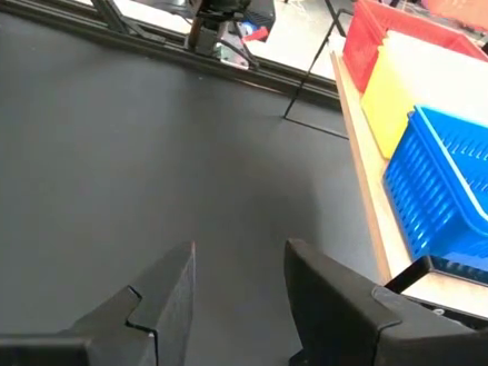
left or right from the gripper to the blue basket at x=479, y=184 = Right
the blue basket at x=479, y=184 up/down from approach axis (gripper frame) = Down: 42 millimetres
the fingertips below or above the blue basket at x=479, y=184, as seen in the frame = Below
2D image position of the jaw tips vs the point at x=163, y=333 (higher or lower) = Higher
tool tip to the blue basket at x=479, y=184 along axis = 198 millimetres
